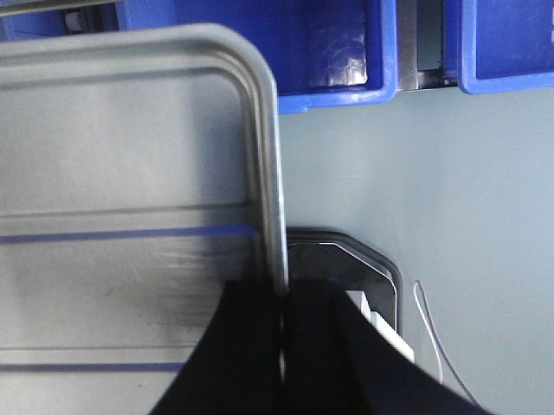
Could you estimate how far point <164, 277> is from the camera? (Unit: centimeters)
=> 12.6 centimeters from the camera.
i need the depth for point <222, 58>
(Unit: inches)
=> It's 4.4 inches away.
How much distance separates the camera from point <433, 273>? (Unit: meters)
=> It's 0.924 meters away.
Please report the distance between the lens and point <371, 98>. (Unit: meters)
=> Around 0.558 meters.
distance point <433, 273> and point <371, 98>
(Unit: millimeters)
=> The distance is about 517 millimeters.
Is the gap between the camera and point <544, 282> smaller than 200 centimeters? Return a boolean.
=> True
